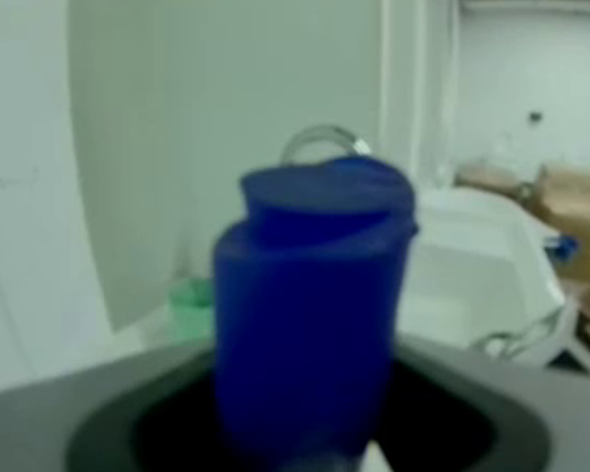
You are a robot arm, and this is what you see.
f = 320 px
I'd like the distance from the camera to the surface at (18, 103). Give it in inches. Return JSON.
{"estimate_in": 8.0}
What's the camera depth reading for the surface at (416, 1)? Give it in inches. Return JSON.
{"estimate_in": 50.1}
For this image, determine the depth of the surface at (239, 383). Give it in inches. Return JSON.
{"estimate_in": 3.2}
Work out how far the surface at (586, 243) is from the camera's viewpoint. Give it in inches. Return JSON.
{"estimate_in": 66.3}
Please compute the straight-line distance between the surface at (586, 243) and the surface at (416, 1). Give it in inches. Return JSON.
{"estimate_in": 73.7}
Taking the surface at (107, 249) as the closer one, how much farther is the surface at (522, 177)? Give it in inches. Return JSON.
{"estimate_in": 132.0}
